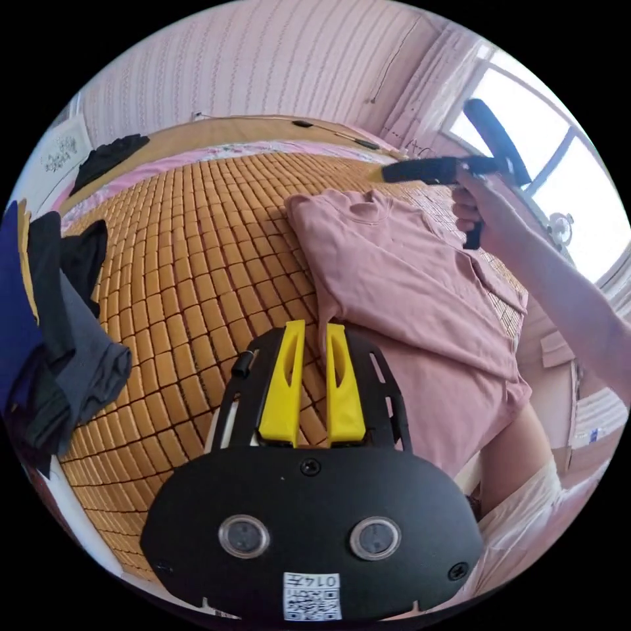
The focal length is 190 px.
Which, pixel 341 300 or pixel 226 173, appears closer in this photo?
pixel 341 300

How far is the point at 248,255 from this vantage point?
9.75 inches

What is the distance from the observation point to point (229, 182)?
12.42 inches

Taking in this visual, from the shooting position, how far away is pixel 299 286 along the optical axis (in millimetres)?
249

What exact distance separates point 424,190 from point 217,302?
37.33 inches

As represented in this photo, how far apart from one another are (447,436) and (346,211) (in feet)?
1.424

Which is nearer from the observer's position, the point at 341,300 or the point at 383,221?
the point at 341,300

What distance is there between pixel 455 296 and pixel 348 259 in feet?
0.816

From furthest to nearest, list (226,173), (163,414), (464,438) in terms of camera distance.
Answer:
(226,173), (464,438), (163,414)

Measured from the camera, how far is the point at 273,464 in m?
0.045

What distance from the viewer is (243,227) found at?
0.269 m

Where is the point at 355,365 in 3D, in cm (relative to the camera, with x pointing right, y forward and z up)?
(1.7, 8.9, -2.2)

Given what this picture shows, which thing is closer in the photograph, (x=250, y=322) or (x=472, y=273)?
(x=250, y=322)

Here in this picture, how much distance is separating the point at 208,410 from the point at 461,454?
1.221ft

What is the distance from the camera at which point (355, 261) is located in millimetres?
274

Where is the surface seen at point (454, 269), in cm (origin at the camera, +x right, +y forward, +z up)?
(32.2, 36.5, 12.2)

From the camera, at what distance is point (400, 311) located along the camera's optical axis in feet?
0.866

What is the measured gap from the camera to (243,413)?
2.54 inches

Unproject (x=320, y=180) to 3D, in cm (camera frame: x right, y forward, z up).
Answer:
(0.1, 40.2, 36.6)

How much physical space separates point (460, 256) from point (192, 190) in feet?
2.153

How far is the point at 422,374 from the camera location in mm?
228

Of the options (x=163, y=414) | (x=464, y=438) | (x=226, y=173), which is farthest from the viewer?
(x=226, y=173)

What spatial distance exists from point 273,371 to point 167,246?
0.289 metres
